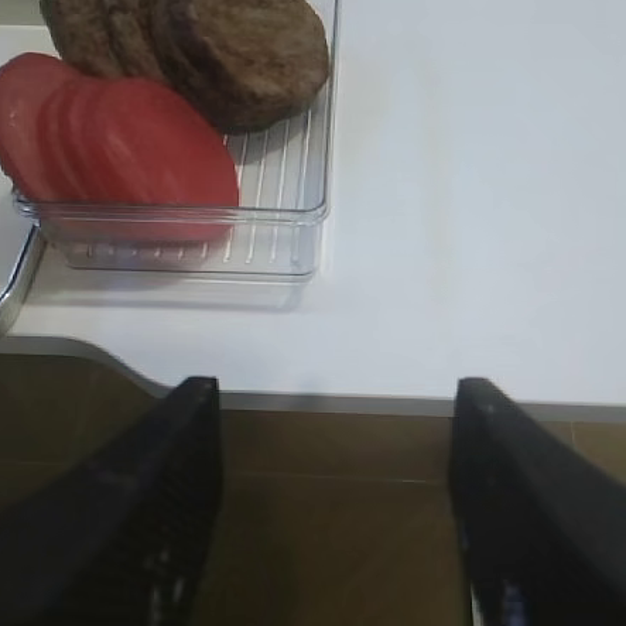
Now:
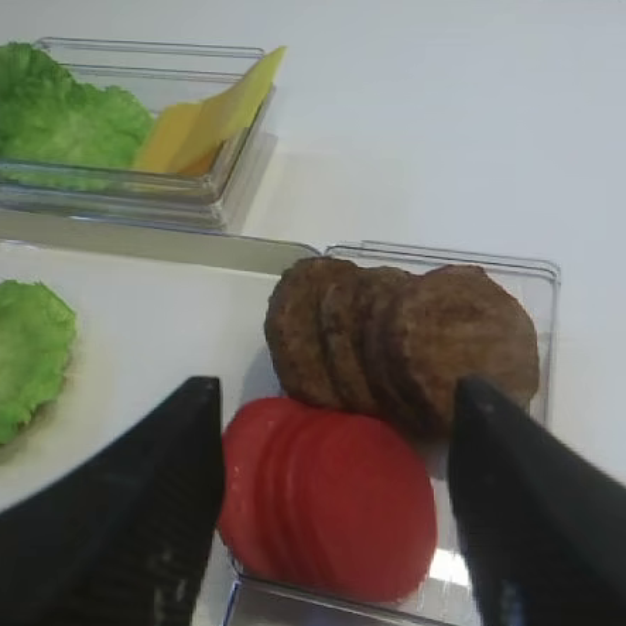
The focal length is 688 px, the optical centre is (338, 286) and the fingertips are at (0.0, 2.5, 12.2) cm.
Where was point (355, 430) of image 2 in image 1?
[145, 90]
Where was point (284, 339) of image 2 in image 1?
[62, 10]
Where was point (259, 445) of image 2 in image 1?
[39, 94]
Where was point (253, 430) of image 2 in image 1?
[30, 79]
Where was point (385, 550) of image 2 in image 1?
[183, 186]
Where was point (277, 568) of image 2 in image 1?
[69, 197]
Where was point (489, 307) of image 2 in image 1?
[277, 1]
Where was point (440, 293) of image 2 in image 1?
out of view
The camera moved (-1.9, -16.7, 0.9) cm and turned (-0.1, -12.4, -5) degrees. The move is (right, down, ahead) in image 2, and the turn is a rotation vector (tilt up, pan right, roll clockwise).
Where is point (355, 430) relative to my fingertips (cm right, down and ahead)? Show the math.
Same point in image 1: (145, 90)
Lens distortion: small
Corrected for the turn = (145, 90) rotated by (0.1, 12.4, 5) degrees = (316, 86)
Disparity in y = 86 - 430 = -344 px
Pixels from centre = 86 - 286 = -200 px
Depth = (focal length * move down - pixels from centre * move ahead) / disparity = (688 * (-16.7) - (-200) * 0.9) / (-344) = (-11489.6 - (-180)) / (-344) = -11309.6 / (-344) = 32.9 cm
Right of the camera = (x - centre x) * depth / focal length = (355 - 338) * 32.9 / 688 = 0.8 cm
Down from the camera = (y - centre y) * depth / focal length = (430 - 286) * 32.9 / 688 = 6.9 cm
From the fingertips = (right, down, depth) - fingertips = (0.8, 6.9, 32.9) - (0.0, 2.5, 12.2) = (0.8, 4.4, 20.7) cm
Between the fingers? no
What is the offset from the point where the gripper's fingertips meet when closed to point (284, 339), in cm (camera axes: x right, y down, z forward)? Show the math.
Same point in image 1: (62, 10)
Lens distortion: small
Corrected for the turn = (62, 10) rotated by (0.1, 12.4, 5) degrees = (246, 9)
Disparity in y = 9 - 339 = -330 px
Pixels from centre = 9 - 286 = -277 px
Depth = (focal length * move down - pixels from centre * move ahead) / disparity = (688 * (-16.7) - (-277) * 0.9) / (-330) = (-11489.6 - (-249.3)) / (-330) = -11240.3 / (-330) = 34.1 cm
Right of the camera = (x - centre x) * depth / focal length = (284 - 338) * 34.1 / 688 = -2.7 cm
Down from the camera = (y - centre y) * depth / focal length = (339 - 286) * 34.1 / 688 = 2.6 cm
From the fingertips = (right, down, depth) - fingertips = (-2.7, 2.6, 34.1) - (0.0, 2.5, 12.2) = (-2.7, 0.1, 21.9) cm
Between the fingers? no
